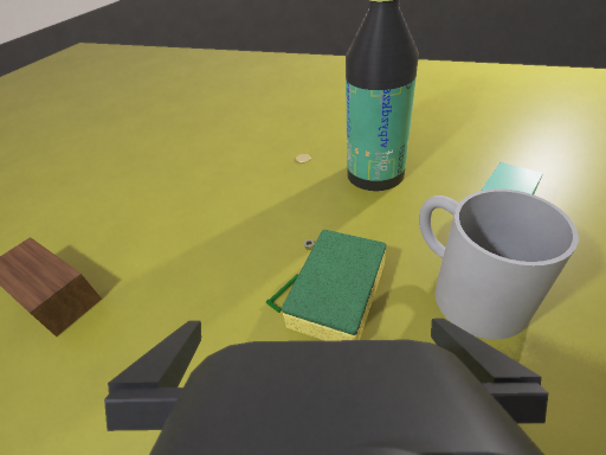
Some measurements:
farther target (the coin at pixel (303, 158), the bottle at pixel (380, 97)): coin
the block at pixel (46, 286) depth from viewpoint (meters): 0.309
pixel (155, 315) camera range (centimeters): 32.4
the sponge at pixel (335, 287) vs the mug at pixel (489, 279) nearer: mug
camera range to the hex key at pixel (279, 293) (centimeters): 32.5
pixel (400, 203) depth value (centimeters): 40.1
